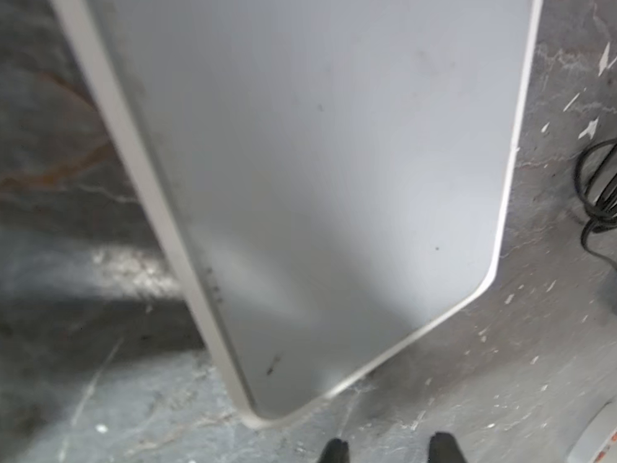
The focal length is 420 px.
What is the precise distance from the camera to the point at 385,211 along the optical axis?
7.2cm

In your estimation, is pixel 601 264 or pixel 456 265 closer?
pixel 456 265

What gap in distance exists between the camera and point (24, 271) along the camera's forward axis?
7.4 centimetres

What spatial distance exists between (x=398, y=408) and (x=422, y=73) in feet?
0.448

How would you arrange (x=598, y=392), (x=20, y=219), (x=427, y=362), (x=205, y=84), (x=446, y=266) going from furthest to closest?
(x=598, y=392), (x=427, y=362), (x=446, y=266), (x=20, y=219), (x=205, y=84)

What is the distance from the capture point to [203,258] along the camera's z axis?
0.061m

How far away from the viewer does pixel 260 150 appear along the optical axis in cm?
5.6

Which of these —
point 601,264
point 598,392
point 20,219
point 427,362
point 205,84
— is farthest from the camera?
point 598,392

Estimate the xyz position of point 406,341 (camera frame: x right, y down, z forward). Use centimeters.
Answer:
(2.4, 2.5, 9.8)

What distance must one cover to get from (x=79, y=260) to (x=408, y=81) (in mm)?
60

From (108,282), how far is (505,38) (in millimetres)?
80

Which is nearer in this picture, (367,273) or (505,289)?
(367,273)

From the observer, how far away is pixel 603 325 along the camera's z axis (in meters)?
0.276

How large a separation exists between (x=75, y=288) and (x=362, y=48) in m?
0.061

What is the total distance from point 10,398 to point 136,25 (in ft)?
0.229

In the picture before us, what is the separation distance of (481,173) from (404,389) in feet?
0.343

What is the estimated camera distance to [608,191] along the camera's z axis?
15.4 centimetres

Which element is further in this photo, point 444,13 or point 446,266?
point 446,266

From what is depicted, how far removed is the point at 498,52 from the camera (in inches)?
2.65

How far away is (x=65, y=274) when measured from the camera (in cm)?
7.7

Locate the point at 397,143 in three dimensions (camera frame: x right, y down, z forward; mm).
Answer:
(15, -14, 66)

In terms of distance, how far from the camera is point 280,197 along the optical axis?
6.1 centimetres

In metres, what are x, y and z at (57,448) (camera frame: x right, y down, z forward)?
(-0.048, 0.040, 0.094)
